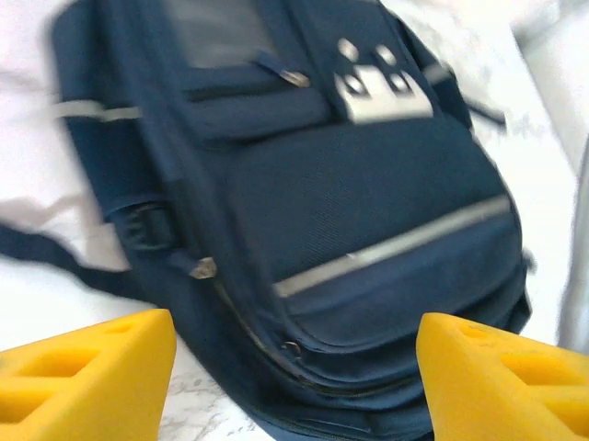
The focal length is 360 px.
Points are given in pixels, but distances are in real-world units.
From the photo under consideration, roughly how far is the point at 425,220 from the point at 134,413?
0.806 ft

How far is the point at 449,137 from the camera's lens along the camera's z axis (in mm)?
321

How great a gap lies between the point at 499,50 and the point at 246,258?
669mm

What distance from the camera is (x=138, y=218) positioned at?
9.37 inches

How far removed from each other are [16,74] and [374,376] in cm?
34.4

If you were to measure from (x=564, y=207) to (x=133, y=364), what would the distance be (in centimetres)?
68.9

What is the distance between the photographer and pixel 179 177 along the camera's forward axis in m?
0.242

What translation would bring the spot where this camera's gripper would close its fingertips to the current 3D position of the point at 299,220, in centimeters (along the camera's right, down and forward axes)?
(0.3, -2.9, 14.3)

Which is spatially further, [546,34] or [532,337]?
[546,34]

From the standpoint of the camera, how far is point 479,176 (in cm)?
31.6

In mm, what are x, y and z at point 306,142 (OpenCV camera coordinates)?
(9, -56, 267)

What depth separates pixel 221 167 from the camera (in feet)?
0.794

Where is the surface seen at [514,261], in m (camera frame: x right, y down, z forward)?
(0.184, 0.035, 0.297)

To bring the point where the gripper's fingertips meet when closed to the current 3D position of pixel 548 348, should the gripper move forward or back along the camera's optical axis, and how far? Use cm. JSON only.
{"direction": "back", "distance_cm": 2.4}

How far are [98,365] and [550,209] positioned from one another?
0.656 meters

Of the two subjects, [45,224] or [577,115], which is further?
[577,115]

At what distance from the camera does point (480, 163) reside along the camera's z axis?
0.325m

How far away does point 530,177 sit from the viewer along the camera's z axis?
21.88 inches

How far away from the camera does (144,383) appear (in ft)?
0.257

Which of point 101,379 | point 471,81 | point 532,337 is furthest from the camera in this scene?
point 471,81

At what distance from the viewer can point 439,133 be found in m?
0.318

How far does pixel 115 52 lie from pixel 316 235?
19.3cm

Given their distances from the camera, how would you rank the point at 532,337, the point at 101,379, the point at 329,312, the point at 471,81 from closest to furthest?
the point at 101,379, the point at 329,312, the point at 532,337, the point at 471,81

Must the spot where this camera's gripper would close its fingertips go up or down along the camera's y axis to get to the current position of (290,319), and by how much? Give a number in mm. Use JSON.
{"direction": "down", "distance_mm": 31}

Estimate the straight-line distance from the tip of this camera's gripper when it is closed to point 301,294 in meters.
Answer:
0.128

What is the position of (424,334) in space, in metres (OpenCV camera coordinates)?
(0.034, 0.030, 0.092)

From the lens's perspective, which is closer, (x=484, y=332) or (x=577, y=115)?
(x=484, y=332)
